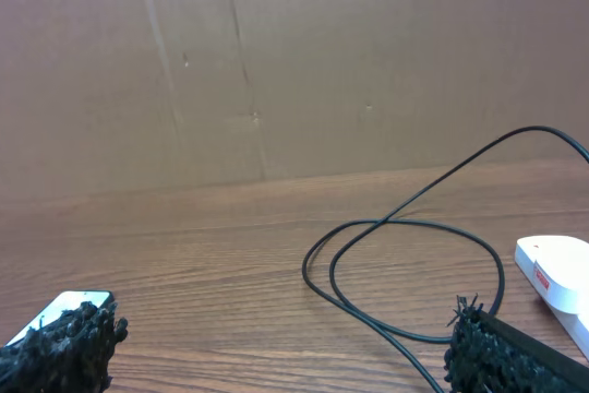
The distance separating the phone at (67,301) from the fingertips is 16.2 in.
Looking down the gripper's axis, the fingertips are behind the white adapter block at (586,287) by 5.3 in.
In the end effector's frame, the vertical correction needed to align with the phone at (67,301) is 8.3 in down.
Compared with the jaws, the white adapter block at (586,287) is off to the right.
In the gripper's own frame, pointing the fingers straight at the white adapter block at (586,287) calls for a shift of 8.6 in right and 3.8 in down.
